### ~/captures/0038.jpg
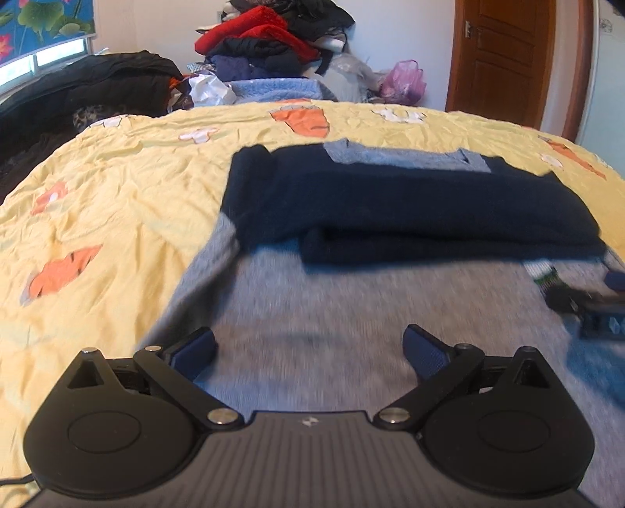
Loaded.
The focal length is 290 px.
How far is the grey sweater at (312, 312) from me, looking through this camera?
Somewhere near 157 mm.
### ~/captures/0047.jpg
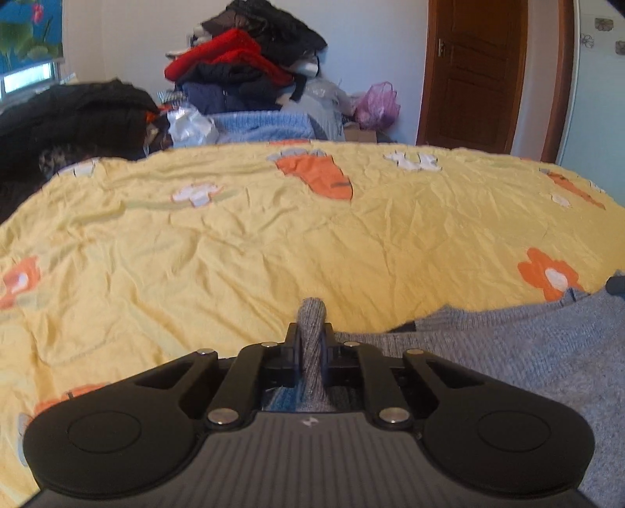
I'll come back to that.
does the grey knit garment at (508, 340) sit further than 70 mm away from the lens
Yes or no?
yes
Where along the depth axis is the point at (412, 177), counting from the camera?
387 mm from the camera.
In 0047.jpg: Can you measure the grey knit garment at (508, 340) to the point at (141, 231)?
Close to 332 mm.
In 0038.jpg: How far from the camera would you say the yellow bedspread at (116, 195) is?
Close to 267 mm.
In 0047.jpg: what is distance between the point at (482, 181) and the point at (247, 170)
Close to 366 mm.
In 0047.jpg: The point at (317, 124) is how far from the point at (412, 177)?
436 mm
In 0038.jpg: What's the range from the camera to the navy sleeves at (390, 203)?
Close to 207 mm.
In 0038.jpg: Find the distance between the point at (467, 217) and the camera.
Depth: 203 mm.
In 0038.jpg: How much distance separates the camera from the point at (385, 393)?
Roughly 122 mm.
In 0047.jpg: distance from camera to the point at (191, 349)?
Maybe 169 mm.
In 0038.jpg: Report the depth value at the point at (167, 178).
Looks like 283 mm.
